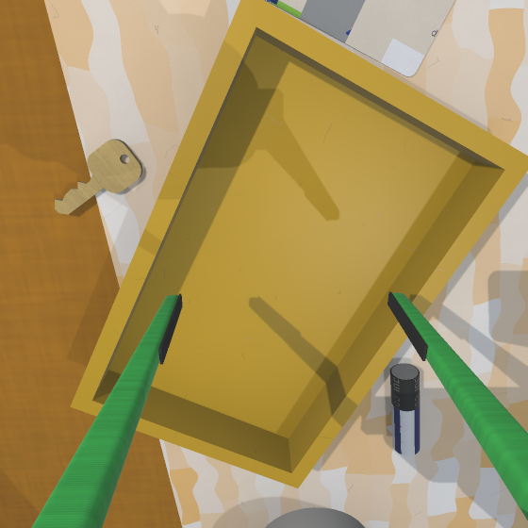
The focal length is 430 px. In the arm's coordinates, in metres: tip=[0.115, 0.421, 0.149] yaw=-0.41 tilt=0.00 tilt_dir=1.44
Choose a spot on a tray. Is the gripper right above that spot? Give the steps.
Tray: at (294, 244)
Where the gripper would land: (278, 249)
Error right in the picture ≈ 0.008 m
Error up in the picture ≈ 0.002 m
Picture right, in the arm's axes = (cos(yaw), sin(yaw)) = (cos(-0.41), sin(-0.41)) = (0.917, -0.399)
Picture up, in the arm's axes = (-sin(yaw), cos(yaw)) = (0.399, 0.917)
Move = error right * picture right + error up * picture up = 0.008 * (0.917, -0.399) + 0.002 * (0.399, 0.917) = (0.008, -0.001) m
New position = tip + move = (0.115, 0.421) + (0.008, -0.001) = (0.123, 0.420) m
Distance to move = sqrt(0.008^2 + (-0.001)^2) = 0.008 m
Lined up (within 0.02 m)? 0.008 < 0.02, so yes
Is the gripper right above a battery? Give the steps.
Battery: at (405, 408)
Where the gripper would land: (278, 249)
Error right in the picture ≈ 0.065 m
Error up in the picture ≈ -0.083 m
Picture right, in the arm's axes = (cos(yaw), sin(yaw)) = (cos(-0.41), sin(-0.41)) = (0.917, -0.399)
Picture up, in the arm's axes = (-sin(yaw), cos(yaw)) = (0.399, 0.917)
Move = error right * picture right + error up * picture up = 0.065 * (0.917, -0.399) + (-0.083) * (0.399, 0.917) = (0.026, -0.102) m
New position = tip + move = (0.115, 0.421) + (0.026, -0.102) = (0.141, 0.319) m
Distance to move = sqrt(0.026^2 + (-0.102)^2) = 0.105 m
Lined up (within 0.02 m)? 0.105 >= 0.02, so no
